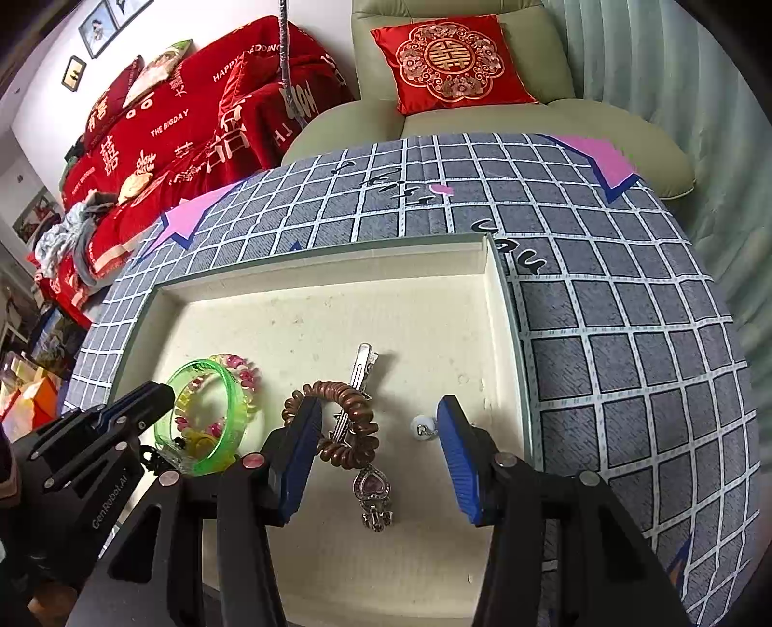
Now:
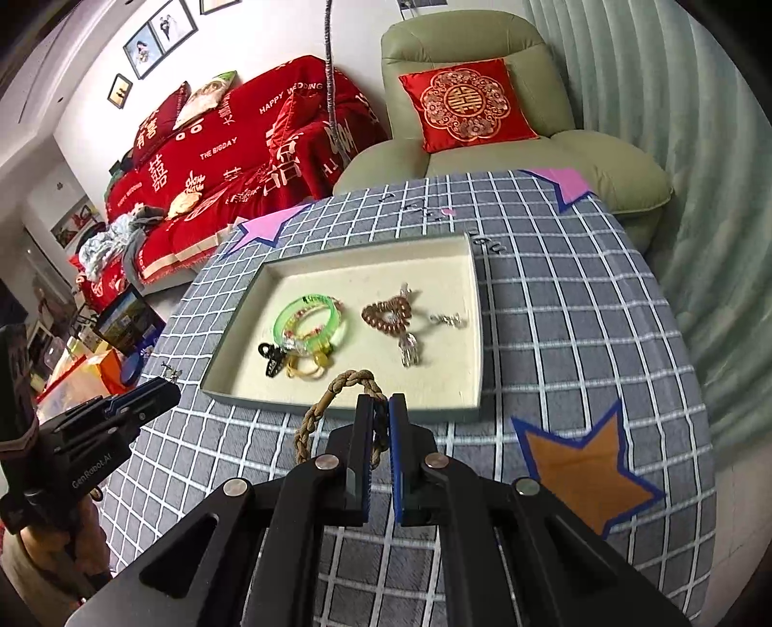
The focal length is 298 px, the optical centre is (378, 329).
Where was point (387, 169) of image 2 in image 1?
[349, 132]
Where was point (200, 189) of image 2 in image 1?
[151, 169]
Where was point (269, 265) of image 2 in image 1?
[164, 288]
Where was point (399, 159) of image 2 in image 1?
[366, 121]
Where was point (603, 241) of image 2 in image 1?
[674, 257]
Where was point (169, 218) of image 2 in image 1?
[118, 204]
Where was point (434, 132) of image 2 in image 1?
[410, 91]
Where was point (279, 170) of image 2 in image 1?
[222, 141]
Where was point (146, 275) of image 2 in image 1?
[97, 269]
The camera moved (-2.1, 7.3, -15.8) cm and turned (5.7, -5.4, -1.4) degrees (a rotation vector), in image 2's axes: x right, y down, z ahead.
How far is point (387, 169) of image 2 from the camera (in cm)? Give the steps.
Match in image 1: (349, 132)
Lens distortion: too large to triangulate
Estimated depth ≈ 73.2 cm
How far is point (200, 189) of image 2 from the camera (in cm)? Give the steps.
Match in image 1: (151, 169)
Lens distortion: too large to triangulate
Estimated depth ≈ 148.3 cm
